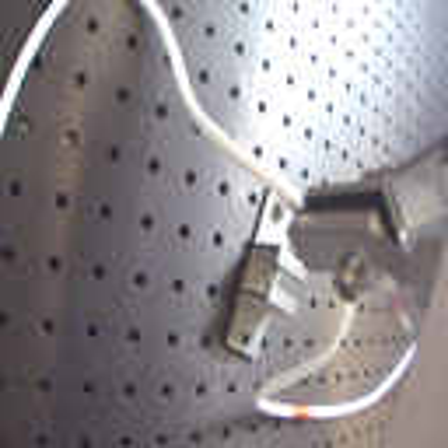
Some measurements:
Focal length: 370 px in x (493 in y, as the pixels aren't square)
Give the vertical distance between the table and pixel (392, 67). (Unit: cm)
0.0 centimetres
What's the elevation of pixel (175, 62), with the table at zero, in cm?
1.6 centimetres
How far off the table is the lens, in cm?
19.2 centimetres
